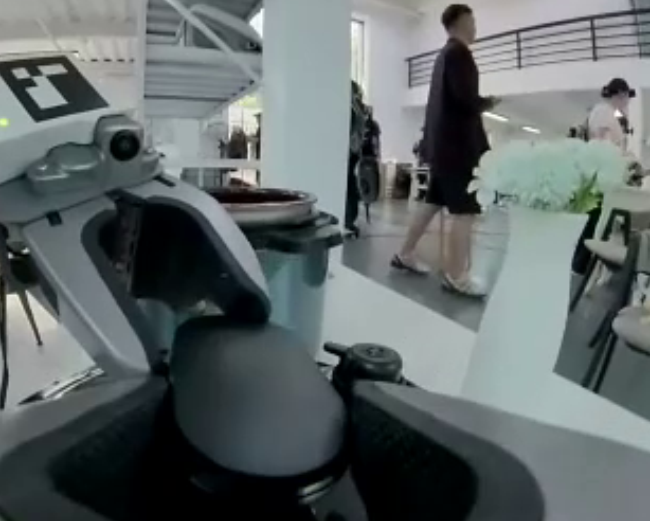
- point 301,56 camera range: 89.9 cm
- point 170,200 z-depth: 16.4 cm
- d(point 339,159, point 115,187): 98.8 cm
- point 37,106 depth: 10.6 cm
- point 20,276 distance from viewpoint: 12.1 cm
- depth of point 115,187: 14.5 cm
